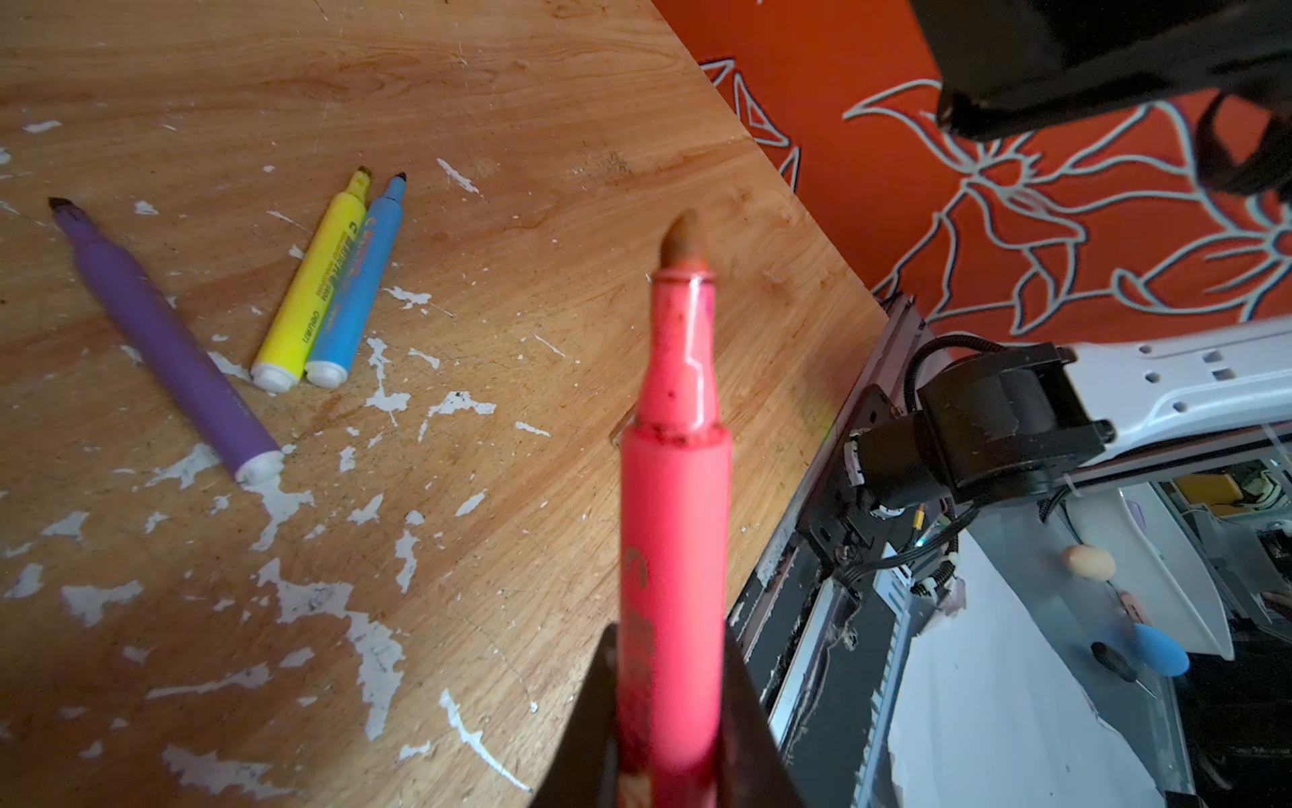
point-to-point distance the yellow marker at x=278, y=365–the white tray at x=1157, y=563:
868 mm
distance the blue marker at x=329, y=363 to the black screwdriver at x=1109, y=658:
736 mm
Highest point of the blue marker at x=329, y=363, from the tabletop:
15 mm
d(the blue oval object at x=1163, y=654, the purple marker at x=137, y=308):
915 mm
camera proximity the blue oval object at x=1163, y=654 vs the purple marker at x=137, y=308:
The purple marker
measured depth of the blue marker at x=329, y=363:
188 mm
